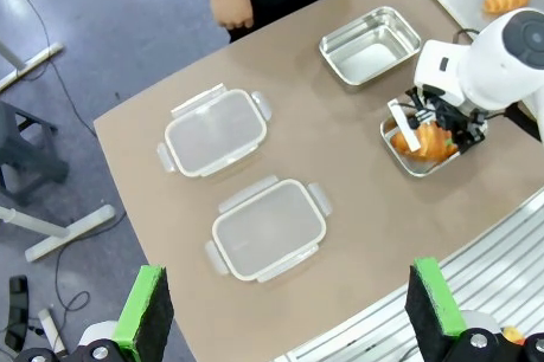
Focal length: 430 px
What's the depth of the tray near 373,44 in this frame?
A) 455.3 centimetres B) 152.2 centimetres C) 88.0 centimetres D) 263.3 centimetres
C
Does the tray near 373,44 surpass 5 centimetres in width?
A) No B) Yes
B
